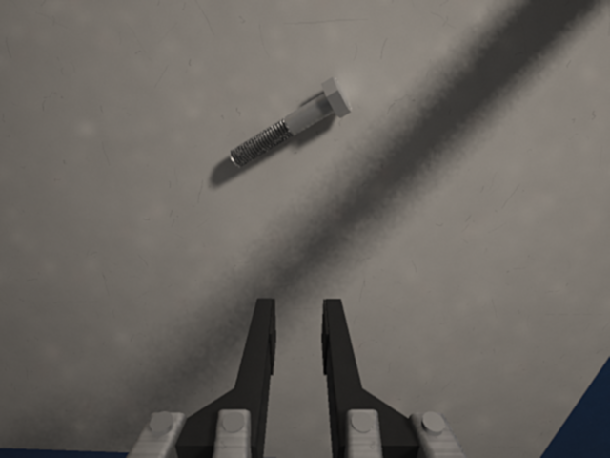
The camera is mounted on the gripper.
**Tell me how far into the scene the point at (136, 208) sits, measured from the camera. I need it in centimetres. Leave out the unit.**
34.2

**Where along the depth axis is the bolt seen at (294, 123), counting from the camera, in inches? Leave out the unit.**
10.8

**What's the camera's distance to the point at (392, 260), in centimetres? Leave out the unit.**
36.5

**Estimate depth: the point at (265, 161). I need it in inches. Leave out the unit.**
12.3

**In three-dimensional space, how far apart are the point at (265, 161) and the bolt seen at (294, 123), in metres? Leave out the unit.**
0.051

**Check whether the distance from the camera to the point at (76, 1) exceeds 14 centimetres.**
yep

